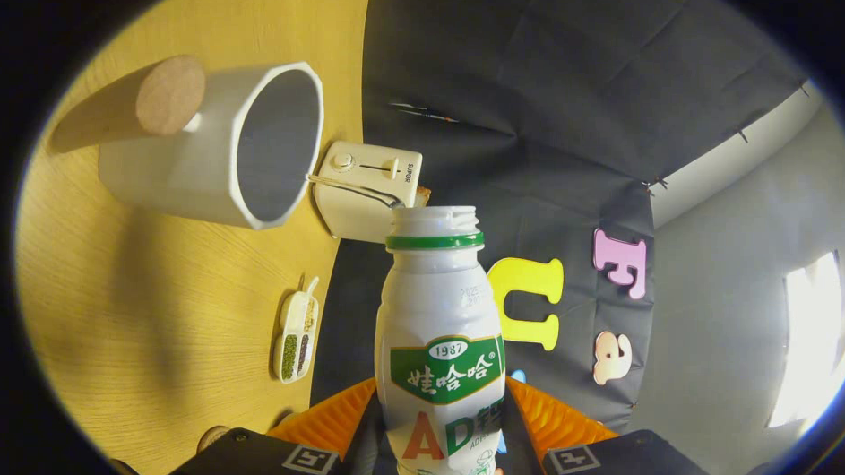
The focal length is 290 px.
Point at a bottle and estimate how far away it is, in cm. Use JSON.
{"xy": [441, 367], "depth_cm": 9.9}
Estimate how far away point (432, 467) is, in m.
0.105
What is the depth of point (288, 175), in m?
0.173
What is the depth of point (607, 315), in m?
1.091
